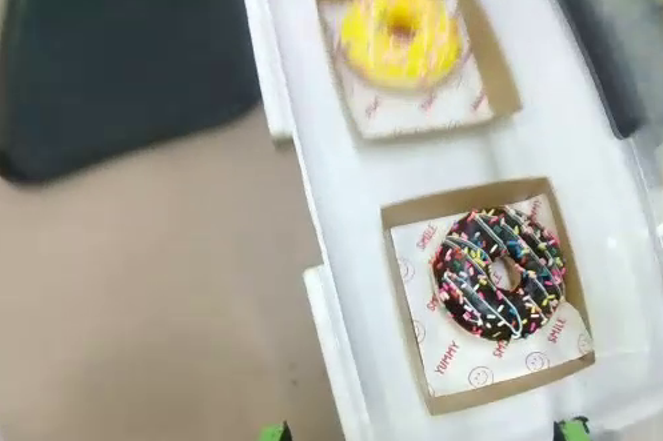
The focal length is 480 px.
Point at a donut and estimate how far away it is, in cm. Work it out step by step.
Location: (484, 237)
Endpoints: (446, 236), (551, 313)
Size in pixels = √((551 - 446)² + (313 - 236)²) = 130 px
True size ≈ 8.8 cm
Depth = focal length · true size / size in pixels = 480 · 8.8 / 130 = 32.5 cm
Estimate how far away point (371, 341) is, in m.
0.329
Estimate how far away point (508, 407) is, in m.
0.340
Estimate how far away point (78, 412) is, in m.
0.297
